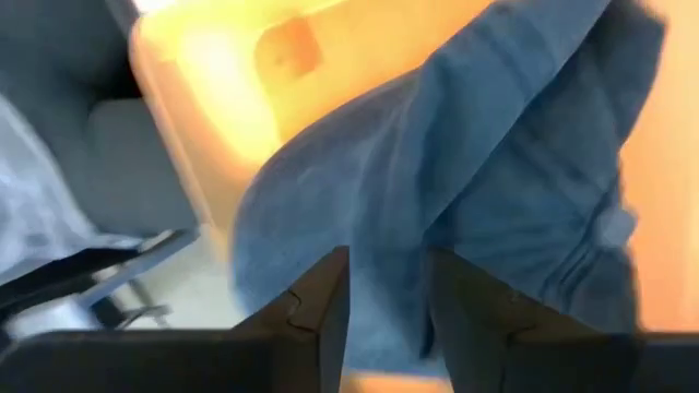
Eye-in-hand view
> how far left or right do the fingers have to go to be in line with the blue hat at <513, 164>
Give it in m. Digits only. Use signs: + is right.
0.047
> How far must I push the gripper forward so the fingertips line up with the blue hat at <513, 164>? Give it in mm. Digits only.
25
